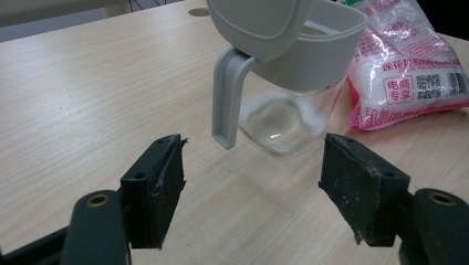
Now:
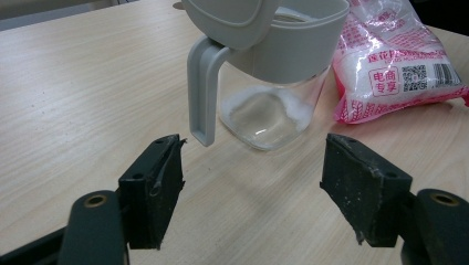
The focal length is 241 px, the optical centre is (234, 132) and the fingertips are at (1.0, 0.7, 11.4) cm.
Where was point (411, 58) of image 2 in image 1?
[425, 67]
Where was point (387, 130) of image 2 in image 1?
[401, 137]
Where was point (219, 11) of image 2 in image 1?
[248, 25]
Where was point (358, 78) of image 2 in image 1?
[373, 86]
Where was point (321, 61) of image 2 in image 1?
[339, 71]
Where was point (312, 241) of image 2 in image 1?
[329, 242]
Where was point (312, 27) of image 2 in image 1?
[334, 39]
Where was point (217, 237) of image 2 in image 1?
[238, 236]
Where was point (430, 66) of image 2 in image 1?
[445, 75]
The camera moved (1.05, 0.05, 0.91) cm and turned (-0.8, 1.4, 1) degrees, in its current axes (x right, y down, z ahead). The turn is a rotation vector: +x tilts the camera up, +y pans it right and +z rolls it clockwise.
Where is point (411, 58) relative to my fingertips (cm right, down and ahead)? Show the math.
In image 1: (425, 67)
Lens distortion: small
Without the rotation = (425, 67) rotated by (0.8, -1.4, -1) degrees = (415, 61)
Disparity in x = 415 − 411 = 4 px, too small to triangulate
Depth by eye ≈ 20.8 cm
Right of the camera ≈ 15.5 cm
Down from the camera ≈ -6.5 cm
From the fingertips = (right, down, depth) − fingertips = (15.5, -6.5, 20.8) − (1.0, 0.7, 11.4) = (14.5, -7.2, 9.4) cm
Would closing now pinch that exact spot? no
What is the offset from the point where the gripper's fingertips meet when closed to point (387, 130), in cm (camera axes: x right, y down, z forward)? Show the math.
In image 1: (401, 137)
Lens distortion: small
Without the rotation = (401, 137) rotated by (0.8, -1.4, -1) degrees = (392, 131)
Disparity in x = 392 − 387 = 5 px, too small to triangulate
Depth by eye ≈ 22.1 cm
Right of the camera ≈ 14.2 cm
Down from the camera ≈ -0.2 cm
From the fingertips = (right, down, depth) − fingertips = (14.2, -0.2, 22.1) − (1.0, 0.7, 11.4) = (13.2, -0.9, 10.7) cm
Would closing now pinch that exact spot? no
